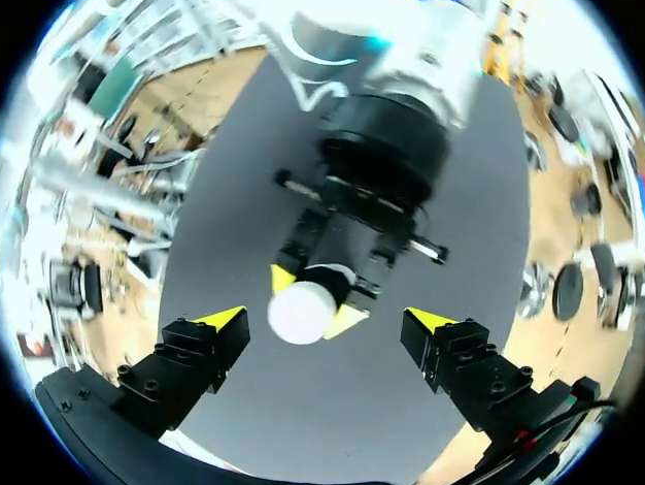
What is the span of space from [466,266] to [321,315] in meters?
0.28

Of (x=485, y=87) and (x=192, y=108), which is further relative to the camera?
(x=192, y=108)

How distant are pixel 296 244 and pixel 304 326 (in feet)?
0.21

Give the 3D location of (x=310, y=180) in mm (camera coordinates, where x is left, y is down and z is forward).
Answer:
(20, -105, 355)

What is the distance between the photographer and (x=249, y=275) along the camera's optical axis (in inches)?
13.93

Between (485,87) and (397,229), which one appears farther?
(485,87)

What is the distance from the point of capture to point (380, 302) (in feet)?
1.02

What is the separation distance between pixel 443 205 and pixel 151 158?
4.660ft

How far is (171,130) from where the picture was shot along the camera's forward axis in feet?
5.02

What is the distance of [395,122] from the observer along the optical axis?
79 mm

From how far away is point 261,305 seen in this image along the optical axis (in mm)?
343

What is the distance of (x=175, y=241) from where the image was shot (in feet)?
1.32

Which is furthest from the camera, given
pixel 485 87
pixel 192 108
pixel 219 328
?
pixel 192 108

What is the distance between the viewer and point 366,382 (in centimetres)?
29.5

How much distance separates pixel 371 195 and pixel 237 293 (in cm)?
30.3

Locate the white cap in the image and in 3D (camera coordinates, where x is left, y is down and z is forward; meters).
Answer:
(303, 314), at (0.012, 0.045, 0.131)

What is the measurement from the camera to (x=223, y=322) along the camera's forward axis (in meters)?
0.09

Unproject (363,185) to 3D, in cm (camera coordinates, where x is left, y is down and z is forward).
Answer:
(-2.7, -3.8, 14.0)
